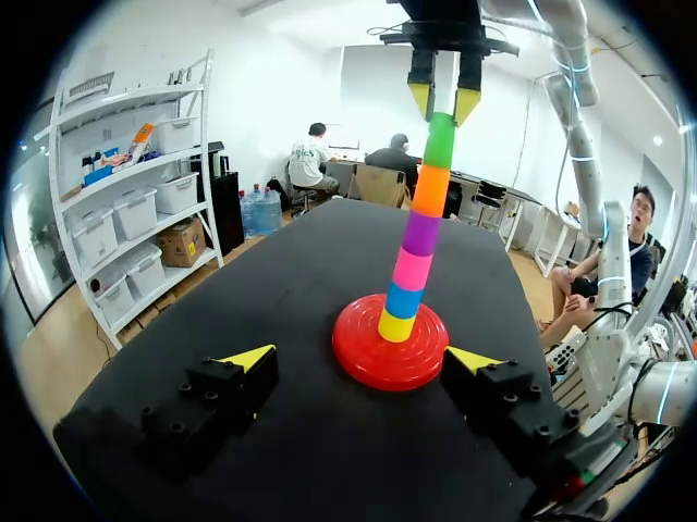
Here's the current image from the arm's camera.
> In this picture, how far from the camera is the surface at (x=308, y=410), in metres?
0.22
> How much further away from here is the surface at (x=516, y=245) than the surface at (x=327, y=422), in metres?
2.40
> From the camera's point of view, is the surface at (x=297, y=120) or the surface at (x=437, y=308) farther away?
surface at (x=297, y=120)
> how far away is the surface at (x=296, y=124) from the camera in this shot
Measure in metres.
2.59
> What's the depth to the surface at (x=284, y=131), in metres?
2.44
> how far is the surface at (x=297, y=120) from the surface at (x=284, y=131) in real life
Measure in metres.
0.32
> What is the Euclidean distance between the surface at (x=516, y=245) and the surface at (x=327, y=422), in metres?
3.29
